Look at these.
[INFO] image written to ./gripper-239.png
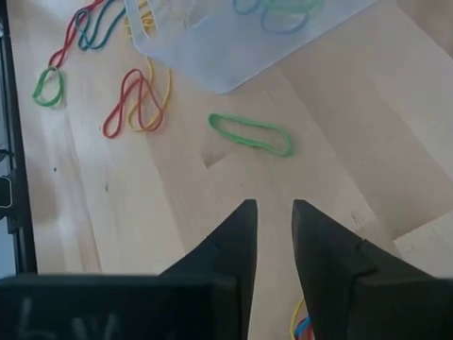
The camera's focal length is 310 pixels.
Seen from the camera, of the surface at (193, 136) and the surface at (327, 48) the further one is the surface at (193, 136).
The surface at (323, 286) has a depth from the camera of 0.075 metres.
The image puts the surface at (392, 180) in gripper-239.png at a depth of 0.188 metres.
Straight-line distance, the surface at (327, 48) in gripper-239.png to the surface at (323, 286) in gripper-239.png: 0.206 metres.
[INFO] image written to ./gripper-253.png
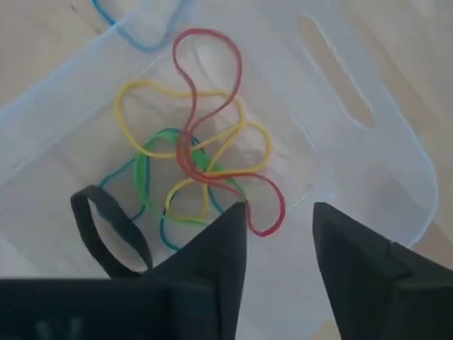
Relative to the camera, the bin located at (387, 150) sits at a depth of 0.198 metres.
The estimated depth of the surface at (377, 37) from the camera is 0.186 metres.
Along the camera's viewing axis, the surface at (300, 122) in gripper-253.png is 0.186 metres out.
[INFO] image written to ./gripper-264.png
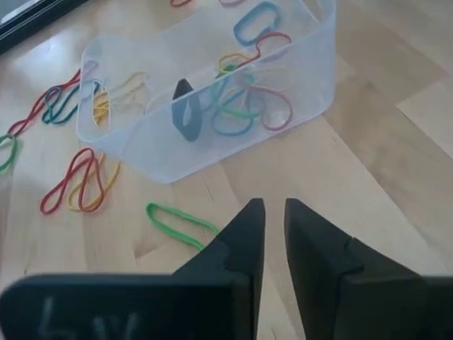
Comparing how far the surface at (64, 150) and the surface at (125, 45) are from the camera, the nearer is the surface at (125, 45).
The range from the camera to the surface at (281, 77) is 0.204 metres.
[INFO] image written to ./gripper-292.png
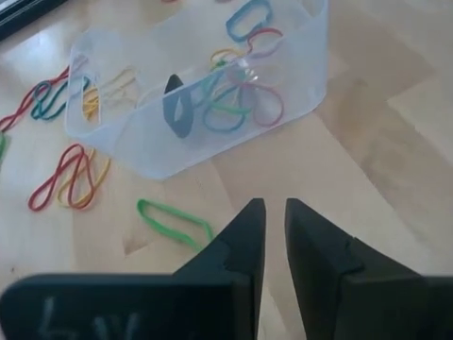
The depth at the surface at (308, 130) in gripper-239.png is 0.224 metres.
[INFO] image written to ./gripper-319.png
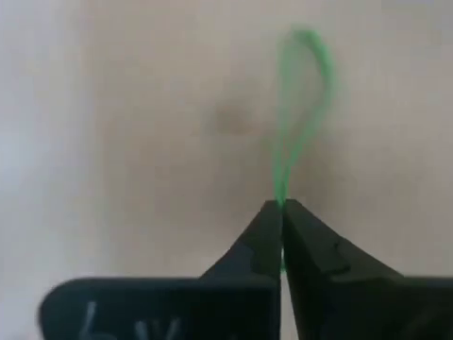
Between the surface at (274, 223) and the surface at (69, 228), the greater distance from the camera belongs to the surface at (69, 228).
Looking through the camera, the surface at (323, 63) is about 0.105 metres away.
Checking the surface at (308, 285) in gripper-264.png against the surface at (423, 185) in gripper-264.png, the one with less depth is the surface at (308, 285) in gripper-264.png.
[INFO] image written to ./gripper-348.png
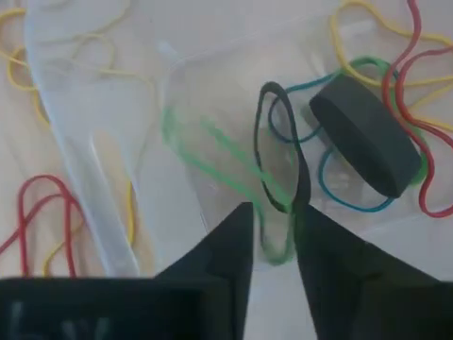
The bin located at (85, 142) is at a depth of 0.172 metres.
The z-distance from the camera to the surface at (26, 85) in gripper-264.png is 0.492 metres.
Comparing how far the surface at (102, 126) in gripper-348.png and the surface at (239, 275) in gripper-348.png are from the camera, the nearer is the surface at (239, 275) in gripper-348.png.
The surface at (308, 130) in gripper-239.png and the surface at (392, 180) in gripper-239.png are 0.067 metres apart.
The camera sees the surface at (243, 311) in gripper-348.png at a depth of 0.083 metres.
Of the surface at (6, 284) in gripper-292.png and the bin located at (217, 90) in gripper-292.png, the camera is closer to the bin located at (217, 90) in gripper-292.png.
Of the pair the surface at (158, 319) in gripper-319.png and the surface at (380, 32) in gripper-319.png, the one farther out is the surface at (380, 32) in gripper-319.png.
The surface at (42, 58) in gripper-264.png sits 0.522 metres from the camera.
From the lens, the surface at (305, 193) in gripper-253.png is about 0.192 metres away.
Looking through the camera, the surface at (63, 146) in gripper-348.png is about 0.173 metres away.
